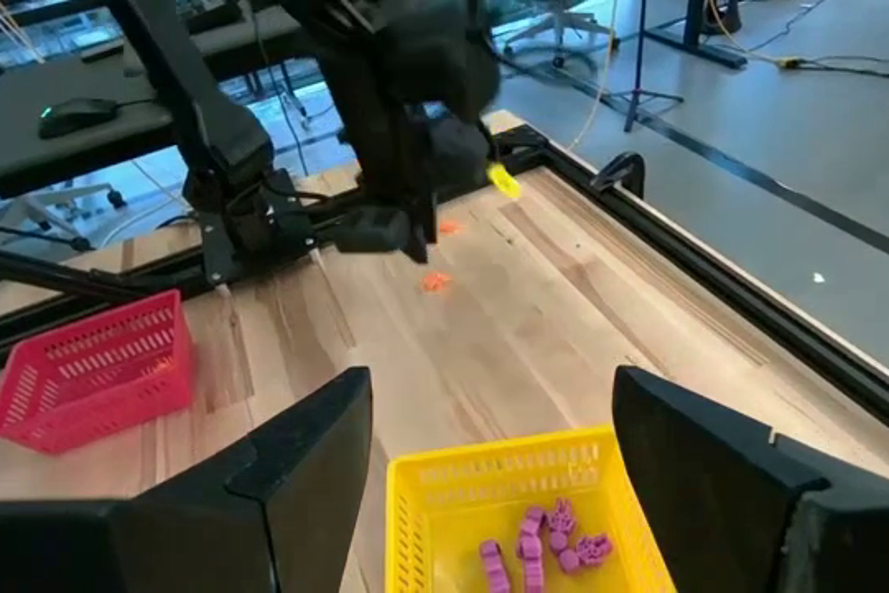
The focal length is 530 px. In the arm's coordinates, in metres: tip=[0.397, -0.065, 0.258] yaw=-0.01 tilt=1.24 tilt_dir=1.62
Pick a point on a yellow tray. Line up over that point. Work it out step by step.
Yellow tray: at (530, 511)
Where the gripper would land: below the picture
Gap right in the picture ≈ 0.001 m
Gap up in the picture ≈ 0.105 m
Picture right, in the arm's axes = (cos(yaw), sin(yaw)) = (cos(-0.01), sin(-0.01)) = (1.000, -0.010)
Picture up, in the arm's axes = (-sin(yaw), cos(yaw)) = (0.010, 1.000)
Move = gap right × picture right + gap up × picture up = 0.001 × (1.000, -0.010) + 0.105 × (0.010, 1.000) = (0.002, 0.105) m
New position = tip + move = (0.397, -0.065) + (0.002, 0.105) = (0.399, 0.040) m
Distance to move = √(0.002² + 0.105²) = 0.105 m
Lined up before moving (within 0.02 m)? 0.105 ≥ 0.02, so no
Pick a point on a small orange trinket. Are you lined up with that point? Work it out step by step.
Small orange trinket: at (438, 282)
Where the gripper would land: below the picture
Gap right in the picture ≈ -0.065 m
Gap up in the picture ≈ 0.363 m
Picture right, in the arm's axes = (cos(yaw), sin(yaw)) = (cos(-0.01), sin(-0.01)) = (1.000, -0.010)
Picture up, in the arm's axes = (-sin(yaw), cos(yaw)) = (0.010, 1.000)
Move = gap right × picture right + gap up × picture up = -0.065 × (1.000, -0.010) + 0.363 × (0.010, 1.000) = (-0.061, 0.364) m
New position = tip + move = (0.397, -0.065) + (-0.061, 0.364) = (0.336, 0.299) m
Distance to move = √((-0.061)² + 0.364²) = 0.369 m
Lined up (within 0.02 m)? 0.369 ≥ 0.02, so no
